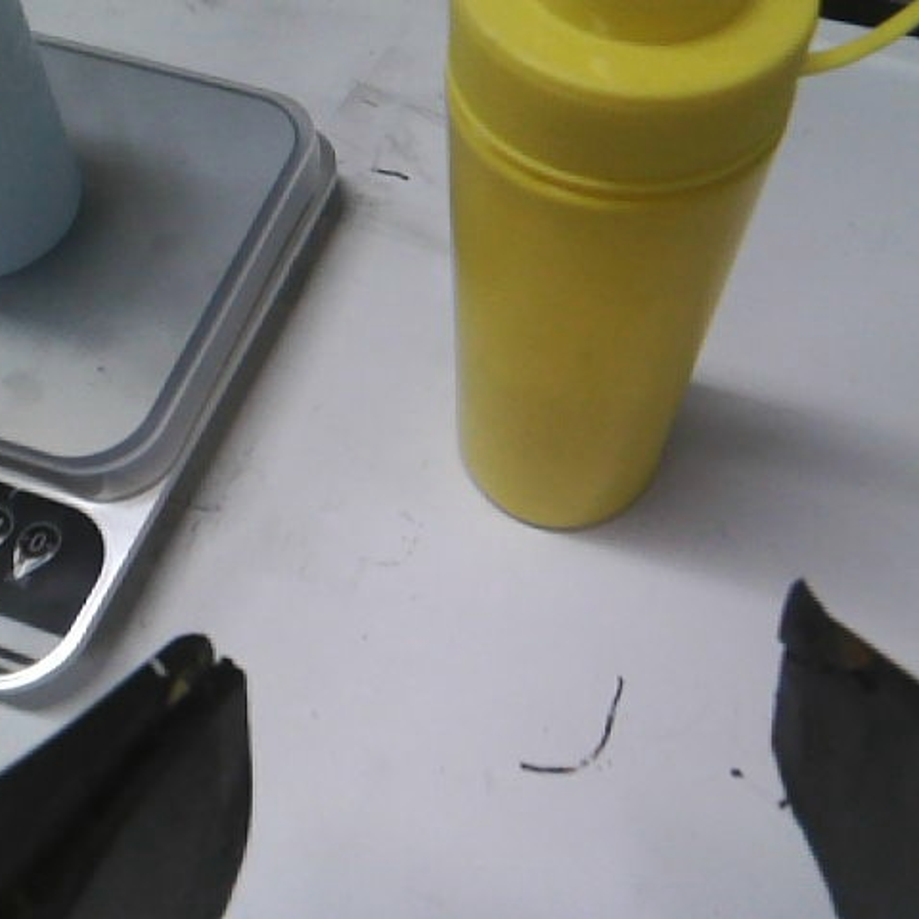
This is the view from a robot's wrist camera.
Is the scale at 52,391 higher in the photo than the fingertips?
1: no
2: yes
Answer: 2
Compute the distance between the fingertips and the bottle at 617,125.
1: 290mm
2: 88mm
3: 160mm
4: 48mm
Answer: 2
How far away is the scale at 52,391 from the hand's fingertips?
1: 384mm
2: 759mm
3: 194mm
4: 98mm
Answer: 3
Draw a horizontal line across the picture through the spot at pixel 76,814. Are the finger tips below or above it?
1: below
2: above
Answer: 2
